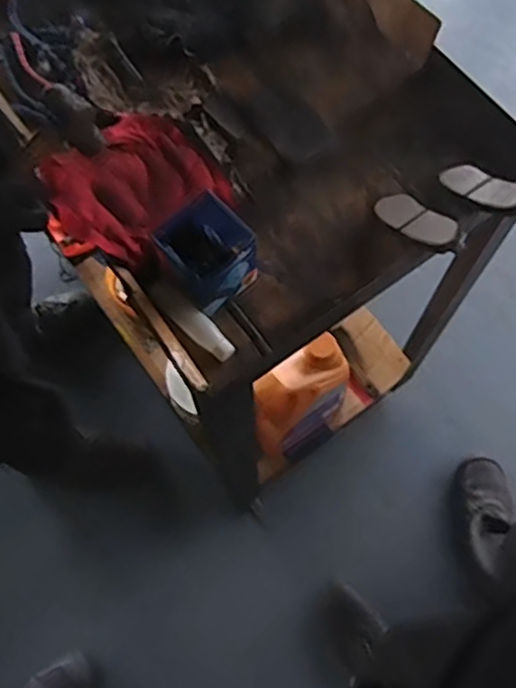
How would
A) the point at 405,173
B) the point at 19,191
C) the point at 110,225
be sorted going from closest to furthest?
the point at 19,191, the point at 110,225, the point at 405,173

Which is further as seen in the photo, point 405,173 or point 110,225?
point 405,173

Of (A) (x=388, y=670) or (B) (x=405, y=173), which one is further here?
(B) (x=405, y=173)

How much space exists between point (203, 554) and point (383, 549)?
0.35m

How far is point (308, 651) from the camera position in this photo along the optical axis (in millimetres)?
1239

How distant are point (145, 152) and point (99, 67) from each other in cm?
14.0

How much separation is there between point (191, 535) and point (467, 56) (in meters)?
1.34

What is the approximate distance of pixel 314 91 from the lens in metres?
0.77

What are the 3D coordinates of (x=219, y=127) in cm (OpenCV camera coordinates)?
(-4.3, -24.4, 72.9)

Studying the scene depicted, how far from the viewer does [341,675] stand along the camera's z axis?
1203mm

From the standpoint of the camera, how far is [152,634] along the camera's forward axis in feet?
4.21

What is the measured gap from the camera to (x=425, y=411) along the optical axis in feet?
4.56

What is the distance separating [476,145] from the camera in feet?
2.37

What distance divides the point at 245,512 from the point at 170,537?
0.511 feet

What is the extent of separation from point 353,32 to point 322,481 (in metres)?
0.86

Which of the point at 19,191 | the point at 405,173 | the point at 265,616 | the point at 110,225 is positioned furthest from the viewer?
the point at 265,616

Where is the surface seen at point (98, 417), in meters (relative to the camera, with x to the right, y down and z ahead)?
(-0.315, 0.143, 1.328)

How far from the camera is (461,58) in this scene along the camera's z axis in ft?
5.40

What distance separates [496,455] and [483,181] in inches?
33.16

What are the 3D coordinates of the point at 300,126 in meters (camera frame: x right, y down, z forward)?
(0.050, -0.252, 0.748)

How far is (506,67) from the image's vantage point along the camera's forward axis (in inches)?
65.02

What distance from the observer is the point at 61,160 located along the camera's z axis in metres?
0.67
